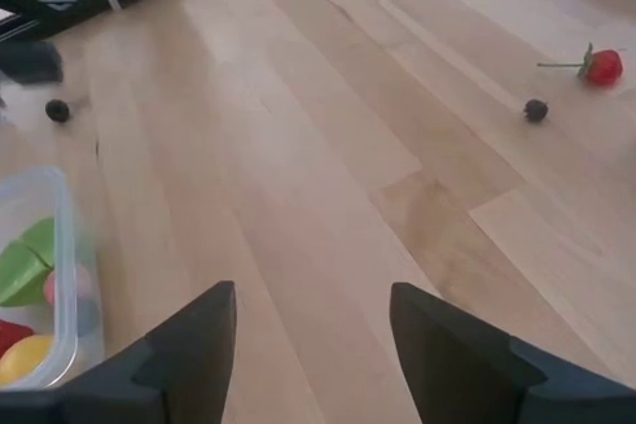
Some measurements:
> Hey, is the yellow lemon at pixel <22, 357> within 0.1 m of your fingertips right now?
Nope.
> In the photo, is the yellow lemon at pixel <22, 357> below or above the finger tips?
Below.
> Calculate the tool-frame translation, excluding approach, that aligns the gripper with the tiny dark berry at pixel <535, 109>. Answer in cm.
Right: 17.1 cm / up: 3.3 cm.
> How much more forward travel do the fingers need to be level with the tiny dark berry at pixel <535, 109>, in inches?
8.5 in.
